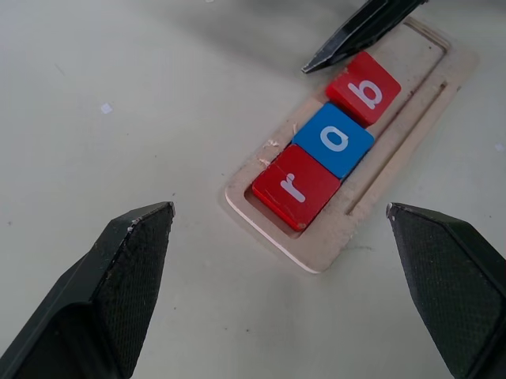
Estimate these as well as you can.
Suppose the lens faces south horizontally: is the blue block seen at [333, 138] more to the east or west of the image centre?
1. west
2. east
1.
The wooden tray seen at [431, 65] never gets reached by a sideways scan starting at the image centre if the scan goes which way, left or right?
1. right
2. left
2.
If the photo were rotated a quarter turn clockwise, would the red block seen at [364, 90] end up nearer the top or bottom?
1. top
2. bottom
2.
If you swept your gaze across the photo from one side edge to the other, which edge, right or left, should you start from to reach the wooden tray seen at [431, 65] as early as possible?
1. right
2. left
1.
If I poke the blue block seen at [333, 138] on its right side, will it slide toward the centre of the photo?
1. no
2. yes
2.
